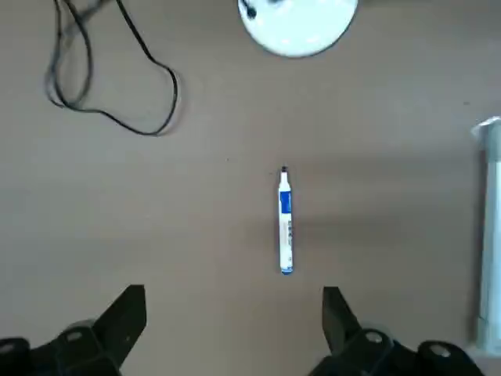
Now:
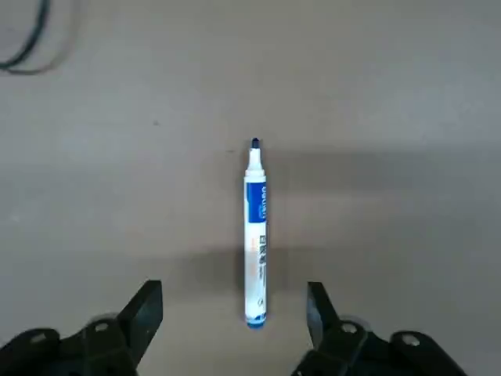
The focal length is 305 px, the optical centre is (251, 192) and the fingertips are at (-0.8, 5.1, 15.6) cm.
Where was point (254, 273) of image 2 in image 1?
[285, 242]
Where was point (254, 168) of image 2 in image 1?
[284, 183]
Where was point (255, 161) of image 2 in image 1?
[284, 179]
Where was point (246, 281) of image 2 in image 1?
[281, 246]
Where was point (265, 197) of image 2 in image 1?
[290, 199]
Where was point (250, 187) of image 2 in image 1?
[281, 194]
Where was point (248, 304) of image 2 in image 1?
[282, 260]
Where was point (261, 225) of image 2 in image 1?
[288, 215]
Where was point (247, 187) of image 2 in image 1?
[280, 194]
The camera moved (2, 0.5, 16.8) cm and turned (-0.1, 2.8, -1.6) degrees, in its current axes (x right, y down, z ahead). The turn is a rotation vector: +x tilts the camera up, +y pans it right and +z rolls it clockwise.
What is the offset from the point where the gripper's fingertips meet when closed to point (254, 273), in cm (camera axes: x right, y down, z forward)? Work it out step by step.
Match in image 1: (285, 242)
Lens distortion: small
With the camera's turn undone = (285, 242) rotated by (0.1, -2.8, 1.6) degrees = (269, 242)
Shift in y = 242 - 273 = -31 px
Pixels from centre = 242 - 192 = 50 px
Depth = (focal length · move down - pixels from centre · move ahead) / shift = (305 · 0.5 - 50 · 16.8) / (-31) = (152.5 - 840) / (-31) = -687.5 / (-31) = 22.2 cm
Right of the camera = (x - centre x) · depth / focal length = (254 - 251) · 22.2 / 305 = 0.2 cm
Down from the camera = (y - centre y) · depth / focal length = (273 - 192) · 22.2 / 305 = 5.9 cm
Offset = (right, down, depth) - fingertips = (0.2, 5.9, 22.2) - (-0.8, 5.1, 15.6) = (1.0, 0.8, 6.6) cm
Is that point where the fingertips would close? no
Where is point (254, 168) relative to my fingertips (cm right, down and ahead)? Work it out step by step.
Match in image 1: (284, 183)
Lens distortion: small
With the camera's turn undone = (284, 183) rotated by (0.1, -2.8, 1.6) degrees = (269, 183)
Shift in x = 269 - 254 = 15 px
Pixels from centre = 269 - 251 = 18 px
Depth = (focal length · move right - pixels from centre · move ahead) / shift = (305 · 2 - 18 · 16.8) / 15 = (610 - 302.4) / 15 = 307.6 / 15 = 20.5 cm
Right of the camera = (x - centre x) · depth / focal length = (254 - 251) · 20.5 / 305 = 0.2 cm
Down from the camera = (y - centre y) · depth / focal length = (168 - 192) · 20.5 / 305 = -1.6 cm
Offset = (right, down, depth) - fingertips = (0.2, -1.6, 20.5) - (-0.8, 5.1, 15.6) = (1.0, -6.7, 4.9) cm
Is that point where the fingertips would close? no
